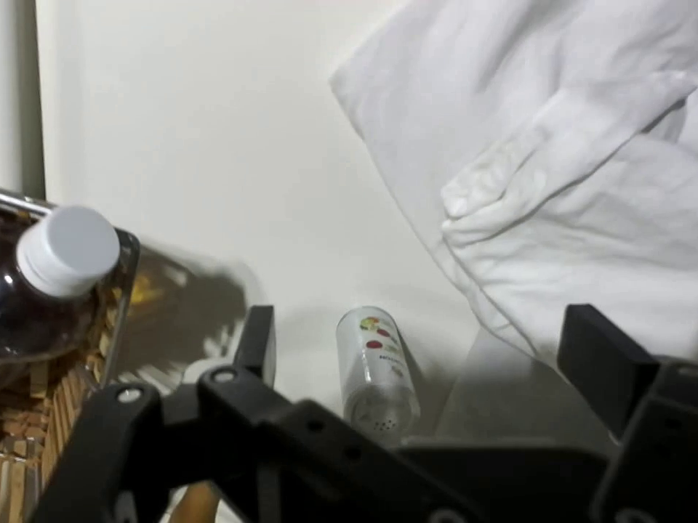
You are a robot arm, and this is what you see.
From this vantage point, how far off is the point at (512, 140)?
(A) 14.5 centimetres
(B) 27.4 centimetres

B

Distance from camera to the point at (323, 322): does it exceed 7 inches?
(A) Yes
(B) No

A

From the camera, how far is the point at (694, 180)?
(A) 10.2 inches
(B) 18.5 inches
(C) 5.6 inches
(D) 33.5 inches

A

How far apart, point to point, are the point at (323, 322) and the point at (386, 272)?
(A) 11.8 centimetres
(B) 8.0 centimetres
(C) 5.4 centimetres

C

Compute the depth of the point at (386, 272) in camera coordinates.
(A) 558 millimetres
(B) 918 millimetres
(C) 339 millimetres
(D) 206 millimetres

C

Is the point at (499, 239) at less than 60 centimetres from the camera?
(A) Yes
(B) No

A

